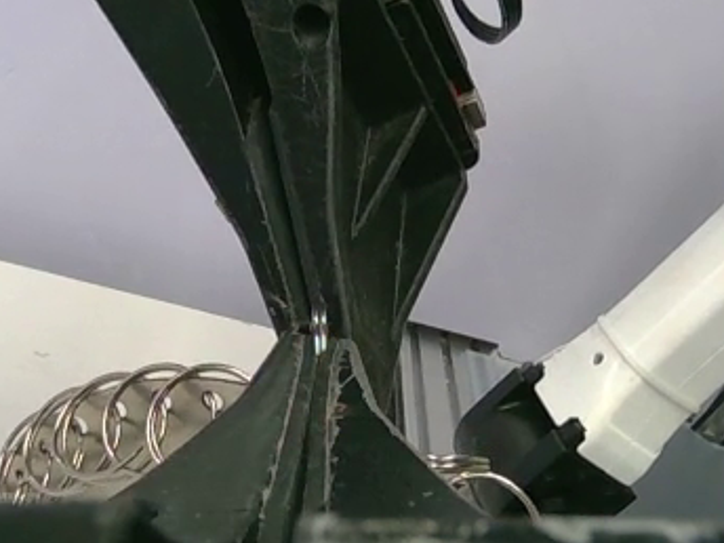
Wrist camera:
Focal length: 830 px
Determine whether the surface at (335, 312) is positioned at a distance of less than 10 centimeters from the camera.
no
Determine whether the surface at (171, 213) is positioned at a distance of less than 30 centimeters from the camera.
no
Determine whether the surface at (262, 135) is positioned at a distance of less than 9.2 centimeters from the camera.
no
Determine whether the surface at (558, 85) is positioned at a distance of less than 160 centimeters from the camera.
yes
